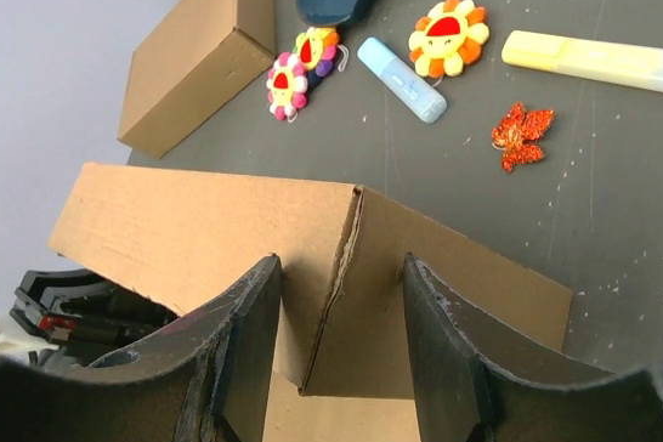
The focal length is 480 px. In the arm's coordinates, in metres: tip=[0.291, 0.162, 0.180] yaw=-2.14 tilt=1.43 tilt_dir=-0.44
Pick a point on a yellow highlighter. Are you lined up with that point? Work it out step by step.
Yellow highlighter: at (642, 67)
Spot straight below the gripper: (343, 266)
Error right in the image ≈ 0.092 m
Error up in the image ≈ 0.141 m
Image right, in the arm's axes = (cos(yaw), sin(yaw)) = (cos(-2.14), sin(-2.14)) = (-0.539, -0.842)
Image up, in the arm's axes = (-sin(yaw), cos(yaw)) = (0.842, -0.539)
Move = error right · image right + error up · image up = 0.092 · (-0.539, -0.842) + 0.141 · (0.842, -0.539) = (0.069, -0.153) m
Goal = tip + move = (0.291, 0.162) + (0.069, -0.153) = (0.360, 0.009) m
Distance to move = √(0.069² + (-0.153)²) = 0.168 m
Lined up (within 0.02 m)? 0.168 ≥ 0.02, so no
